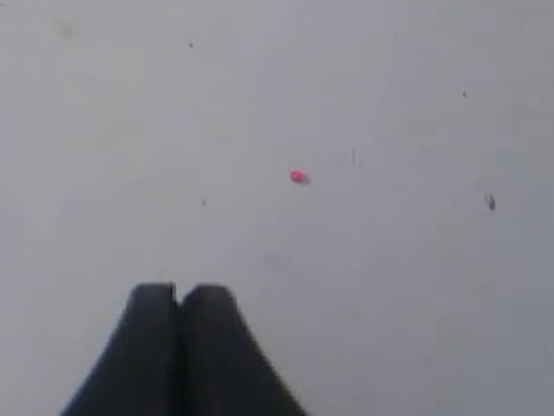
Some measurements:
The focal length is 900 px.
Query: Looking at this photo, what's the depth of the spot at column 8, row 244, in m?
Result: 0.214 m
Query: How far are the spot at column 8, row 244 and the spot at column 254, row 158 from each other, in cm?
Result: 7.1 cm
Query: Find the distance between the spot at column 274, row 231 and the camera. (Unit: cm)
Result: 23.9 cm
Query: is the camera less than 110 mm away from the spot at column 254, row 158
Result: no
